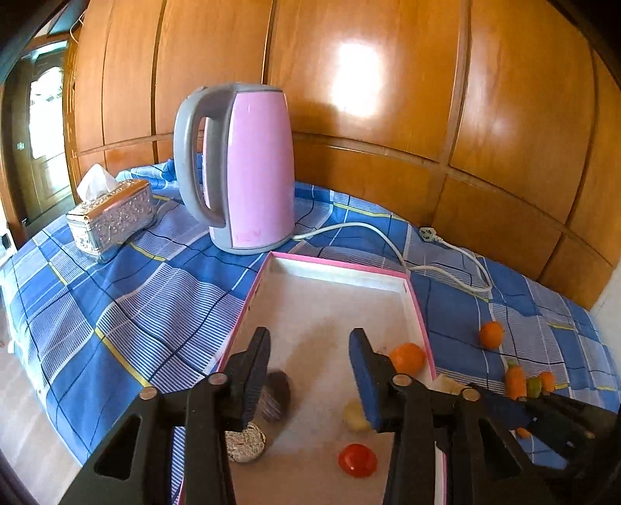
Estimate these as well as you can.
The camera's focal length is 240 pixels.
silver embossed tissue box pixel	<113, 214>
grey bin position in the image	grey bin not visible
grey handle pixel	<186, 152>
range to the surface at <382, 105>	352 mm
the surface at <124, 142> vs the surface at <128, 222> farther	the surface at <124, 142>
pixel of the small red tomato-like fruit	<357, 460>
